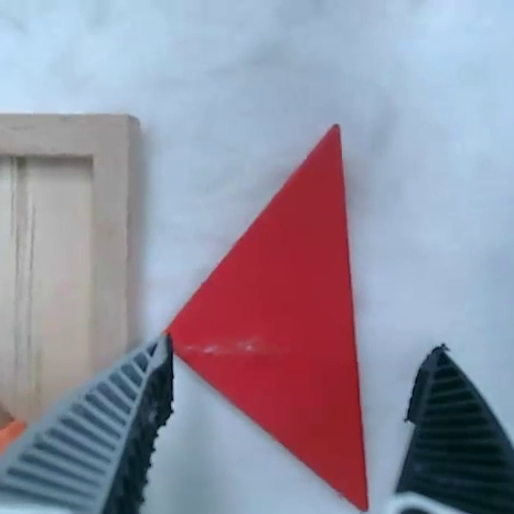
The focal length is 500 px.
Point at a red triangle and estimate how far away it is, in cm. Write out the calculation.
Pixel: (288, 308)
Edge pixels: (169, 331), (352, 318)
Span in pixels = sqrt((352 - 169)^2 + (331 - 318)^2) = 183 px
Actual span: about 4.5 cm
Distance = focal length * actual span / span in pixels = 500 * 4.5 / 183 = 12.3 cm
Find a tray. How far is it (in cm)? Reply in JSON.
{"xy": [113, 221], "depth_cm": 13.0}
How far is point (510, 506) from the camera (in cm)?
7.7
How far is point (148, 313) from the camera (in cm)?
13.5
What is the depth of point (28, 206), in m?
0.14
